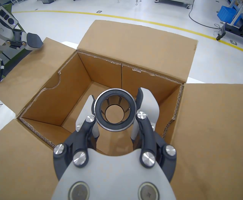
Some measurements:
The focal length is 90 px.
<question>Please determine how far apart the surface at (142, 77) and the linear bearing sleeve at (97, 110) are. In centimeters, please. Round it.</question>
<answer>17</answer>
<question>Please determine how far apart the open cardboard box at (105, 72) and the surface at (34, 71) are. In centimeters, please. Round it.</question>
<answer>19</answer>
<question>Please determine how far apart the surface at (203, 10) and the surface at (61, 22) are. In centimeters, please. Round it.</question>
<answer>368</answer>
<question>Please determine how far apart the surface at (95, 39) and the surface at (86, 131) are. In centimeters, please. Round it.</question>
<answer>27</answer>
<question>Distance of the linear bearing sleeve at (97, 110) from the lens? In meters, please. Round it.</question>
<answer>0.10</answer>
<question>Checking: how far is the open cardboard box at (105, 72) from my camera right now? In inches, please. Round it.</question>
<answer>11</answer>
